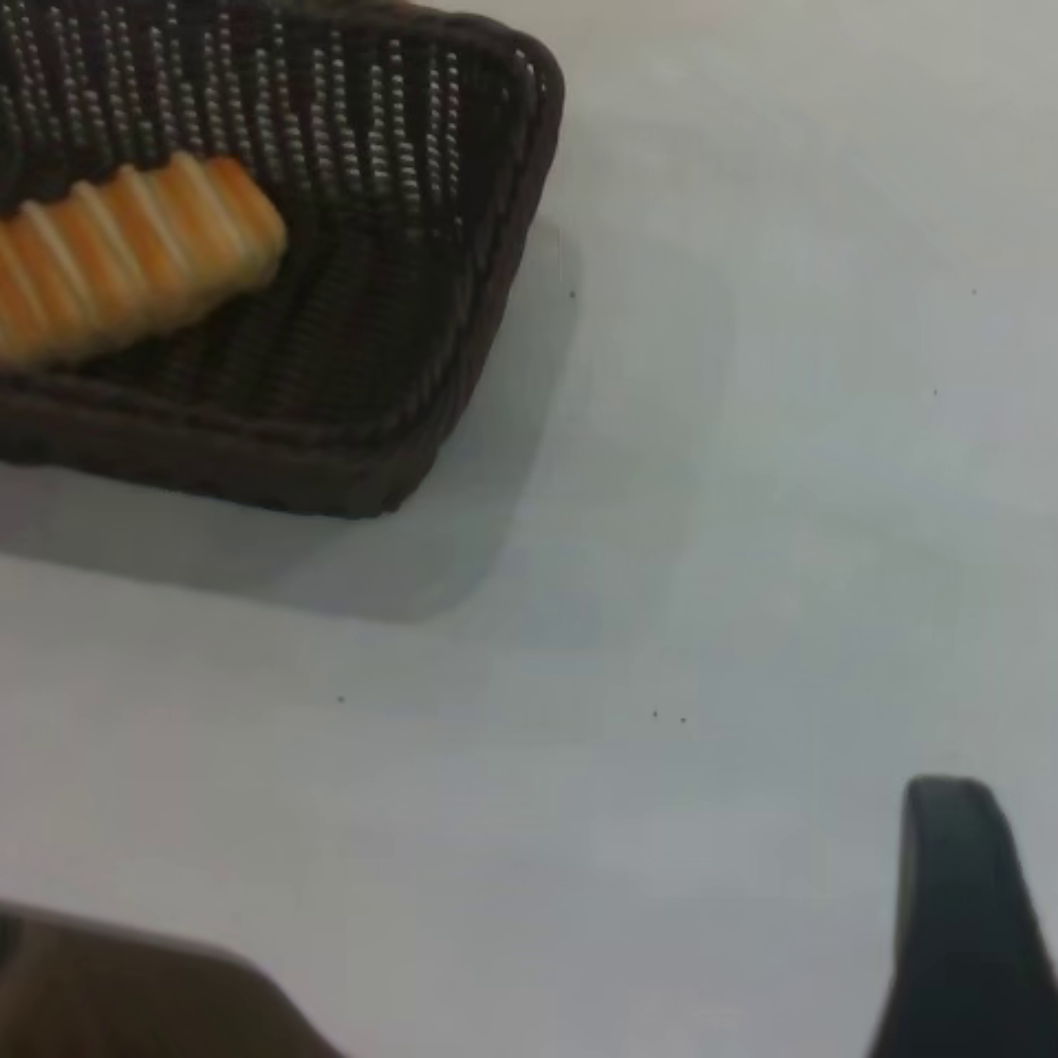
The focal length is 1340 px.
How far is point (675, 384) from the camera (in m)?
0.531
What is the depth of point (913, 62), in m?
0.635
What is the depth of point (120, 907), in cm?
41.6
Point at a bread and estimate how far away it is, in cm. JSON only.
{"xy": [126, 263], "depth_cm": 48.3}
